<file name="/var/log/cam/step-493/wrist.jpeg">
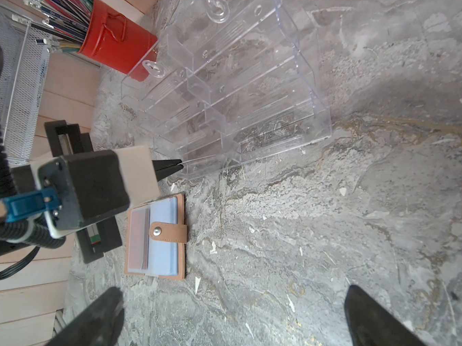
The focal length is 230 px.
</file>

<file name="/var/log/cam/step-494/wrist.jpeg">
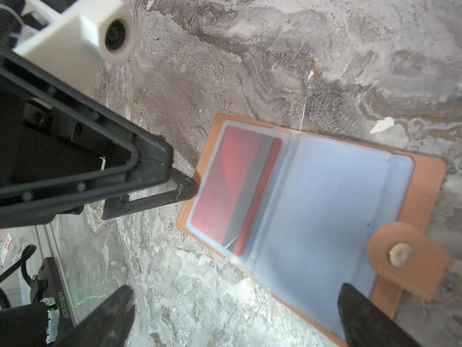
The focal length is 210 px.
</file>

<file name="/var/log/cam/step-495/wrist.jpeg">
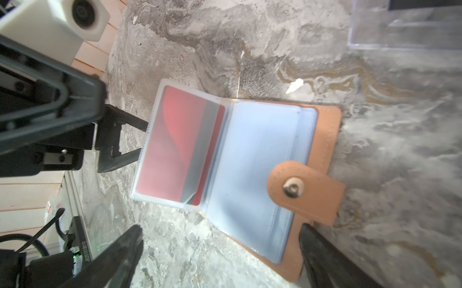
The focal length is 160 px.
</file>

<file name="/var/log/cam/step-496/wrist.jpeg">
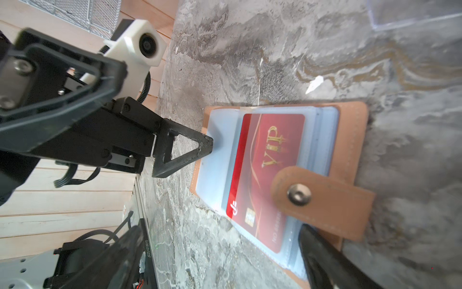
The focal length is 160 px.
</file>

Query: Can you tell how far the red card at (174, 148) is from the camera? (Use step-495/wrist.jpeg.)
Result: 0.13 m
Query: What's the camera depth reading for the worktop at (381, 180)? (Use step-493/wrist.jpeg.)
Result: 0.16 m
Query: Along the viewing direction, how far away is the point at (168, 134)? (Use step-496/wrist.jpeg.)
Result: 0.18 m
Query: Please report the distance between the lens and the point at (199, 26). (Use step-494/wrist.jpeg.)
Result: 0.25 m
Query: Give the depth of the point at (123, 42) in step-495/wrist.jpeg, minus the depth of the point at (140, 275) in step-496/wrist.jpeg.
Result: 0.05 m
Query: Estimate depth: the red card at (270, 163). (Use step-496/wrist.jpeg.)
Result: 0.12 m
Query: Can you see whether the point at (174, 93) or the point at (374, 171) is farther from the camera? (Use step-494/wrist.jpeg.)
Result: the point at (174, 93)
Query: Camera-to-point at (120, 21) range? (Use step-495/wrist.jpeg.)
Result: 0.40 m
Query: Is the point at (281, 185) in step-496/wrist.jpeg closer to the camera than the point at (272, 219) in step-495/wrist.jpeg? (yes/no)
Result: yes
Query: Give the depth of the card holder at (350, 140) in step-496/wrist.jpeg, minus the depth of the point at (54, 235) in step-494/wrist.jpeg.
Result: -0.28 m
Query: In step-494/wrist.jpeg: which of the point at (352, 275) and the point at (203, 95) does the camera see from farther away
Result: the point at (203, 95)
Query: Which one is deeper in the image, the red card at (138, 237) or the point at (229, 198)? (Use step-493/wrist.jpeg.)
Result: the red card at (138, 237)
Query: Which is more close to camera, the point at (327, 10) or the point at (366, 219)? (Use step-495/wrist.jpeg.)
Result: the point at (366, 219)
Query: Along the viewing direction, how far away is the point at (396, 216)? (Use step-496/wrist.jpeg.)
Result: 0.07 m
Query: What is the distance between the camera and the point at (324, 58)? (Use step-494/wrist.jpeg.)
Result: 0.16 m
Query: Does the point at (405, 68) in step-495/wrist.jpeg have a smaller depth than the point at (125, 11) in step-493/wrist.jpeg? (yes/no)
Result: yes
